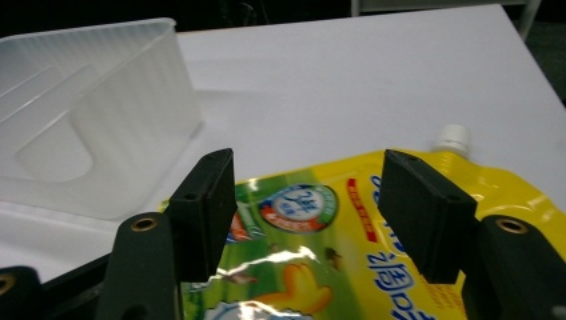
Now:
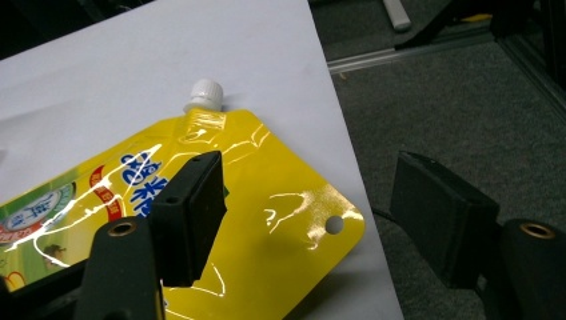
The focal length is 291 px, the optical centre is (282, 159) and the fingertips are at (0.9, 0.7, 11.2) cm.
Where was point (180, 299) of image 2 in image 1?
out of view
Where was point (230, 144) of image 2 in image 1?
[500, 203]
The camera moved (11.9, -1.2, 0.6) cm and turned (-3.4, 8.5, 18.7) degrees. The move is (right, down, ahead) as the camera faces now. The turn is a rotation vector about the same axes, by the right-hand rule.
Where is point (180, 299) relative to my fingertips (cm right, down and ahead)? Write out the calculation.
In image 1: out of view, so can't triangulate
Depth ≈ 12.1 cm
Right of the camera = (x − centre x) × depth / focal length = (180 − 282) × 12.1 / 291 = -4.2 cm
Down from the camera = (y − centre y) × depth / focal length = (299 − 159) × 12.1 / 291 = 5.8 cm
Offset = (right, down, depth) − fingertips = (-4.2, 5.8, 12.1) − (0.9, 0.7, 11.2) = (-5.1, 5.1, 0.9) cm
Between the fingers? no
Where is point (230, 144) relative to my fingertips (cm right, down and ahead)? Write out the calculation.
In image 1: (500, 203)
Lens distortion: small
Without the rotation = (500, 203) rotated by (3.4, -8.5, -18.7) degrees = (439, 124)
Parallax in x = 439 − 230 = 209 px
Pixels from centre = 439 − 282 = 157 px
Depth = (focal length × move right − pixels from centre × move ahead) / parallax = (291 × 11.9 − 157 × 0.6) / 209 = (3462.9 − 94.2) / 209 = 3368.7 / 209 = 16.1 cm
Right of the camera = (x − centre x) × depth / focal length = (230 − 282) × 16.1 / 291 = -2.9 cm
Down from the camera = (y − centre y) × depth / focal length = (144 − 159) × 16.1 / 291 = -0.8 cm
Offset = (right, down, depth) − fingertips = (-2.9, -0.8, 16.1) − (0.9, 0.7, 11.2) = (-3.8, -1.5, 4.9) cm
Between the fingers? no
